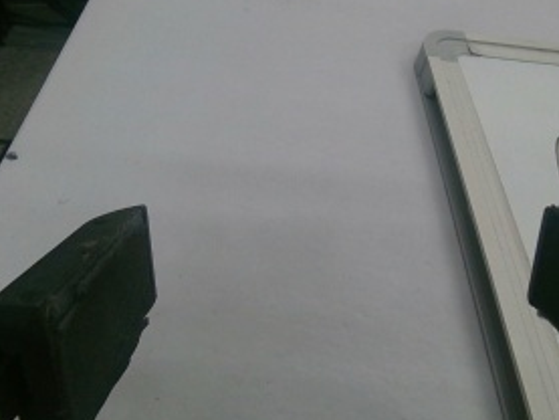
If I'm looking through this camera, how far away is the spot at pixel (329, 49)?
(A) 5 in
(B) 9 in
B
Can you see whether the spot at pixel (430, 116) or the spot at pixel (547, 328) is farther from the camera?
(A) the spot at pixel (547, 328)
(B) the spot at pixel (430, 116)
B
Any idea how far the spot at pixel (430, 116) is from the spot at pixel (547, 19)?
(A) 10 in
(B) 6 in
B
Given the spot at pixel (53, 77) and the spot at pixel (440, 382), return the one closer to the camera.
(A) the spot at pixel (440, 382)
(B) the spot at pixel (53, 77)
A
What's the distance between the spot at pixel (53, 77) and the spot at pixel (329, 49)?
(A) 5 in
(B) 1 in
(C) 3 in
A
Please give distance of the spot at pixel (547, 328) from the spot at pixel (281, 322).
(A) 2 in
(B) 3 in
B
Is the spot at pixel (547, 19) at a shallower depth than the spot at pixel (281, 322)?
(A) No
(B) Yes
A
